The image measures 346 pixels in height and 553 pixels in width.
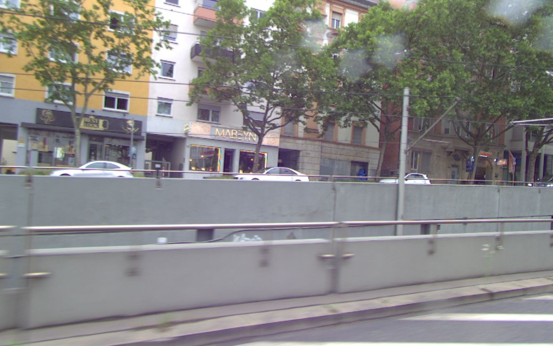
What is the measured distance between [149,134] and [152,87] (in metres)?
5.42

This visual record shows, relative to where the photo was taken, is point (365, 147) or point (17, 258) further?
point (365, 147)

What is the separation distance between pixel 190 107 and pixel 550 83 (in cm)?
2692

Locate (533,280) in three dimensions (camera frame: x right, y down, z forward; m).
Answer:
(3.91, 1.58, 6.58)

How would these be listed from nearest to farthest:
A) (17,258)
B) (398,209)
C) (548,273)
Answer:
(548,273) → (17,258) → (398,209)

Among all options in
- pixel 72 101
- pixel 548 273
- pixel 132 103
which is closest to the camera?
pixel 548 273

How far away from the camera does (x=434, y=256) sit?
6.20m

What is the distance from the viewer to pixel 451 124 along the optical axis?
41195mm

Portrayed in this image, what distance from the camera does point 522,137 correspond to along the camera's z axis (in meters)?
51.4

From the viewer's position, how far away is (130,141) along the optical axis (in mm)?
24980

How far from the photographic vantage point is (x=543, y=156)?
182 ft

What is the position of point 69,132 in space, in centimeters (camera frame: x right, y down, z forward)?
(-1443, -270, 2852)

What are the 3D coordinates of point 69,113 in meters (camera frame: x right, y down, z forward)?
(-14.37, -3.97, 28.47)

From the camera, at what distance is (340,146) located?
39.2 meters

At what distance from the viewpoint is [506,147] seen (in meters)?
52.8

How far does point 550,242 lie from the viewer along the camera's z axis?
7.76 m

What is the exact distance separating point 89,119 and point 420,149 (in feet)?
104

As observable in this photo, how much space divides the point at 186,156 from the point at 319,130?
12708mm

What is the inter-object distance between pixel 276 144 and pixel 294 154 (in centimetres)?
293

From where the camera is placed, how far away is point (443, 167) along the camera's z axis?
4548 cm

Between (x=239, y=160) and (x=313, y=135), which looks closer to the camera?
(x=239, y=160)

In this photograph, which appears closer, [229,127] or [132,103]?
[132,103]

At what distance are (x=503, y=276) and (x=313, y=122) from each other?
3175cm
